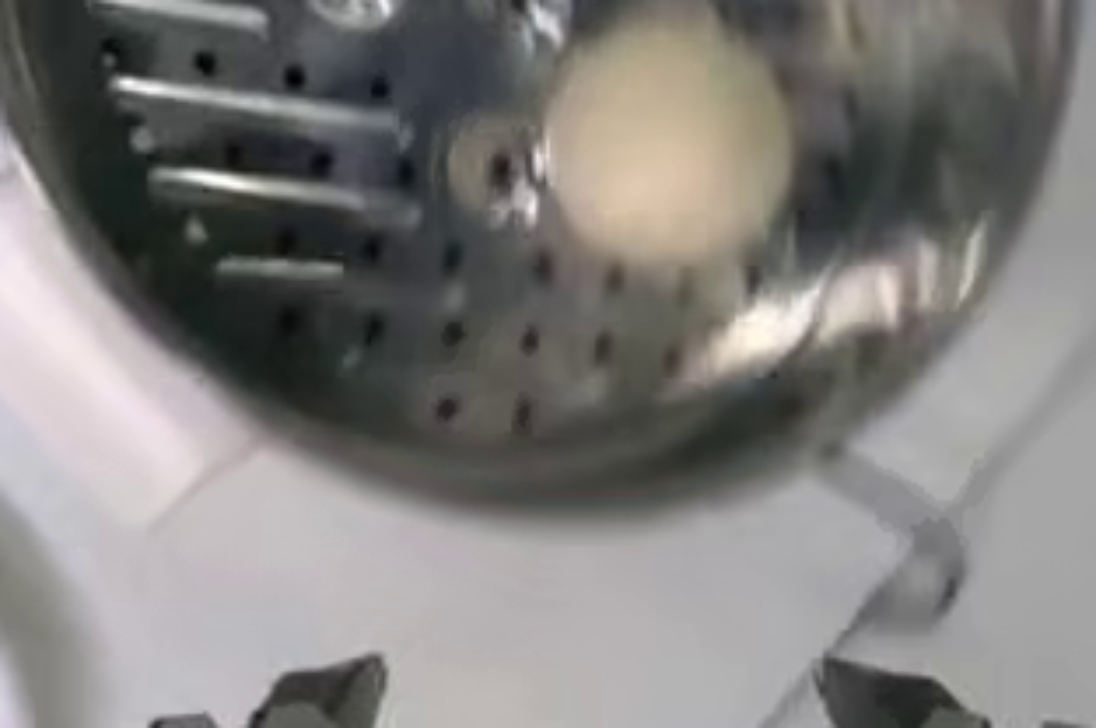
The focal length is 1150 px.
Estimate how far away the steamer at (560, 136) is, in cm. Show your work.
Physical span ≈ 27.6 cm
Edges: (8, 136), (1055, 136)
Span in pixels = 1055 - 8 = 1047 px
Distance from the camera = focal length × physical span / span in pixels = 1150 × 27.6 / 1047 = 30.3 cm
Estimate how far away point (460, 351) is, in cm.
34.8
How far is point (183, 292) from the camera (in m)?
0.314
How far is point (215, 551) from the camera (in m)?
0.471
